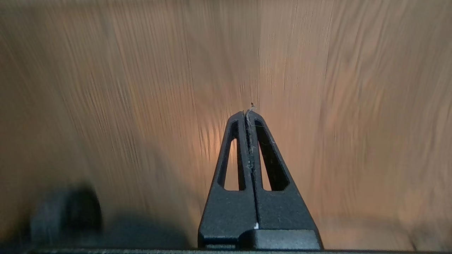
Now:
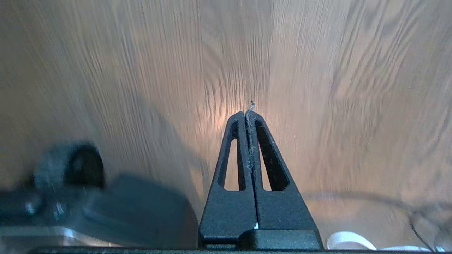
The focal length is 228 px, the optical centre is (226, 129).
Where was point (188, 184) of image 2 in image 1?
[185, 217]
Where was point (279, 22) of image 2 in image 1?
[265, 60]
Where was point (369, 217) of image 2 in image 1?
[370, 239]
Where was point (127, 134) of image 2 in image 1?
[123, 171]
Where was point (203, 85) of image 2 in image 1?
[196, 121]
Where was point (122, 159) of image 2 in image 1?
[118, 196]
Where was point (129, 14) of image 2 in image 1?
[123, 60]
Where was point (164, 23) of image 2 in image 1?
[156, 66]
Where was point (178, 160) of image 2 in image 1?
[175, 193]
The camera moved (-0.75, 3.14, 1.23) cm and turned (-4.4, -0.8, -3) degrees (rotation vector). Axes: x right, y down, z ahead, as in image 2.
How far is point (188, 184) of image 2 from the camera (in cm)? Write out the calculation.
In image 1: (185, 217)
Lens distortion: small
Corrected for the turn = (185, 217) rotated by (4.4, 0.8, 3) degrees = (185, 195)
Parallax in y = 195 - 184 = 11 px
Pixels from centre = 195 - 129 = 66 px
Depth = (focal length * move down - pixels from centre * move ahead) / parallax = (228 * 3.14 - 66 * 1.23) / 11 = (715.92 - 81.18) / 11 = 634.74 / 11 = 57.7 cm
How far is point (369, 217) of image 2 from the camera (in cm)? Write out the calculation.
In image 1: (370, 239)
Lens distortion: small
Corrected for the turn = (370, 239) rotated by (4.4, 0.8, 3) degrees = (364, 226)
Parallax in y = 226 - 217 = 9 px, too small to triangulate
Depth ~ 61.9 cm
